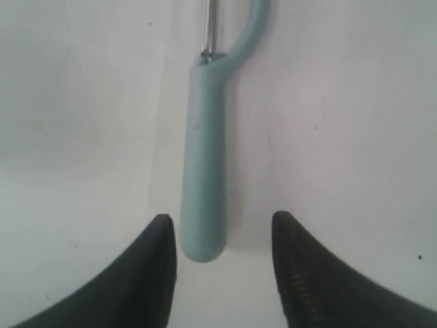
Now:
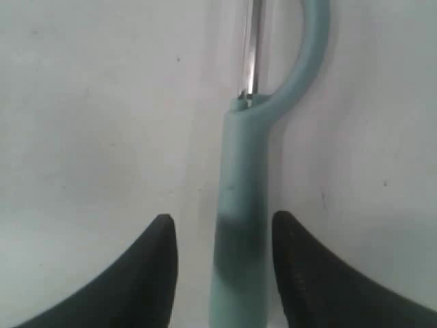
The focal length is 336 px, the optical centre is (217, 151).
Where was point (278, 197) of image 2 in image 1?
[233, 139]
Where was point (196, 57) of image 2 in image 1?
[164, 21]
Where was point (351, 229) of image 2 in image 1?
[291, 164]
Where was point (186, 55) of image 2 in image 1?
[156, 19]
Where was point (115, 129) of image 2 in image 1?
[94, 82]
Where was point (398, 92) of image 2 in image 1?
[323, 54]
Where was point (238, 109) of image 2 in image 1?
[201, 64]
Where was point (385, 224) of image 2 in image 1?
[315, 159]
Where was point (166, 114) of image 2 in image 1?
[139, 69]
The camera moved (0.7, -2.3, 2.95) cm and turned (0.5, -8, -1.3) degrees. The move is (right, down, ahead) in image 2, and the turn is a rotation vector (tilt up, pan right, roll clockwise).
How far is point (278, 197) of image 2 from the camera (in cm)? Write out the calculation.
Match in image 1: (233, 139)
Lens distortion: small
Without the rotation = (233, 139) rotated by (-0.5, 8, 1.3) degrees = (281, 143)
Disparity in y = 143 - 197 = -54 px
Pixels from centre = 143 - 151 = -8 px
Depth = (focal length * move down - pixels from centre * move ahead) / disparity = (336 * (-2.3) - (-8) * 2.95) / (-54) = (-772.8 - (-23.6)) / (-54) = -749.2 / (-54) = 13.9 cm
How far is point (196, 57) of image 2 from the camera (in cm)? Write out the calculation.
Match in image 1: (164, 21)
Lens distortion: small
Without the rotation = (164, 21) rotated by (-0.5, 8, 1.3) degrees = (214, 25)
Disparity in y = 25 - 57 = -32 px
Pixels from centre = 25 - 151 = -126 px
Depth = (focal length * move down - pixels from centre * move ahead) / disparity = (336 * (-2.3) - (-126) * 2.95) / (-32) = (-772.8 - (-371.7)) / (-32) = -401.1 / (-32) = 12.5 cm
